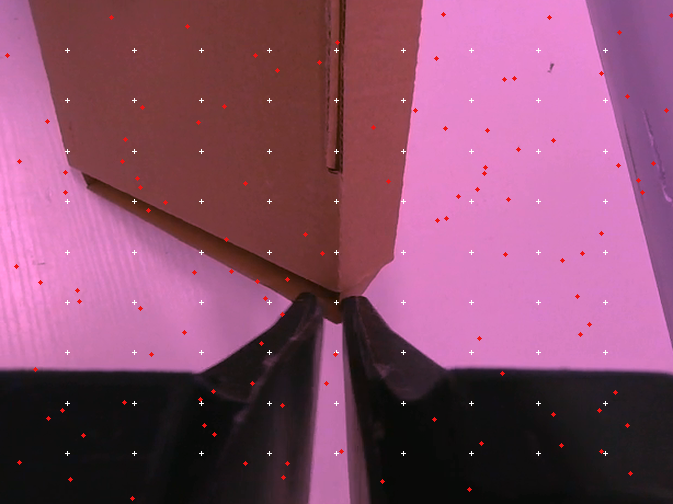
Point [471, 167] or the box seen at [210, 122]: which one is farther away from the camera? Point [471, 167]
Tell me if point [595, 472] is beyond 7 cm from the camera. Nope
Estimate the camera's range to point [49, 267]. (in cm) 24.8 cm
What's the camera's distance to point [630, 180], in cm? 43.2 cm
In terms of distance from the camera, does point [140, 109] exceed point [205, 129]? Yep
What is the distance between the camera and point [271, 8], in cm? 11.4 cm
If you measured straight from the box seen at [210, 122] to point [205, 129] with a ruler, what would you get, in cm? 0.5 cm
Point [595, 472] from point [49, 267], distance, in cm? 28.6 cm
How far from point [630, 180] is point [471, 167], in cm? 19.8 cm
